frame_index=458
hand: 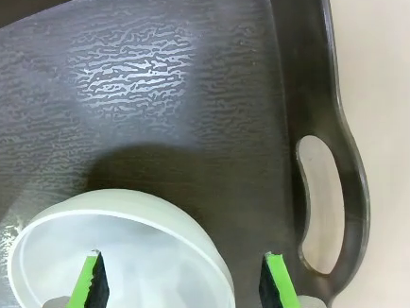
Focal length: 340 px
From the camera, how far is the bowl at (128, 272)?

199 mm

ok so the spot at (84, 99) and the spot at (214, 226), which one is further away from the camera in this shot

the spot at (214, 226)

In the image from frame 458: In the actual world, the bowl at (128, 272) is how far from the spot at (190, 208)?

59 mm

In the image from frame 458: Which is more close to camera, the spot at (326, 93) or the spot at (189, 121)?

the spot at (326, 93)

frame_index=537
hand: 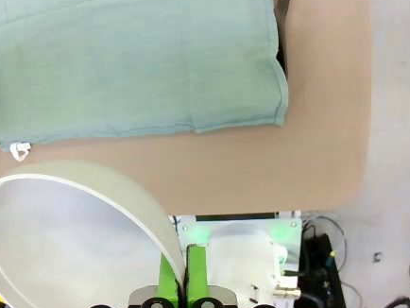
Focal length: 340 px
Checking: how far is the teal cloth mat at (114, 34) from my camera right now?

367 mm

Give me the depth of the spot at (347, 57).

362 mm

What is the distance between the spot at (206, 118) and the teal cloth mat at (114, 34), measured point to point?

143 mm

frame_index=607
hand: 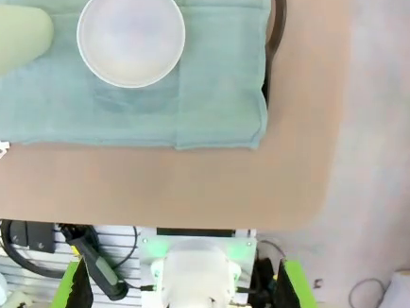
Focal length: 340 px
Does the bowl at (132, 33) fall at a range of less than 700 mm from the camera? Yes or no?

yes

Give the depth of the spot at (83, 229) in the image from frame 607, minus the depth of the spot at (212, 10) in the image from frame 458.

497 mm

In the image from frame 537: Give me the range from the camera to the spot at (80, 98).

407 mm

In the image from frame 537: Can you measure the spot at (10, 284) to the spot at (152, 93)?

278 mm

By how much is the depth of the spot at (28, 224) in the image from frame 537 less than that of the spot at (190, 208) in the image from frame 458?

26 mm

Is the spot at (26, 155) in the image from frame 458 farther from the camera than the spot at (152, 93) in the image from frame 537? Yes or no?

no

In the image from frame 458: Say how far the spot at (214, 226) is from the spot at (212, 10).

114 mm

